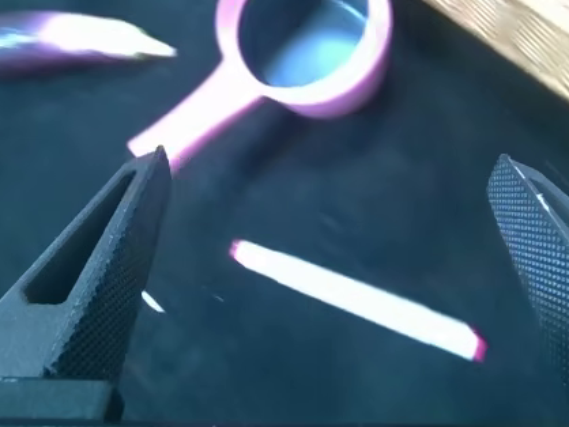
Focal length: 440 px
Tell me how wide the marker is. A rough figure will do.
Answer:
20 millimetres
Check the length of the marker.
A) 112 millimetres
B) 165 millimetres
C) 52 millimetres
D) 76 millimetres
Answer:
B
What distance separates the saucepan from the camera?
A) 513 millimetres
B) 290 millimetres
Answer:
B
I want to know how far the marker is from the camera.
A) 58 millimetres
B) 271 millimetres
C) 126 millimetres
Answer:
B
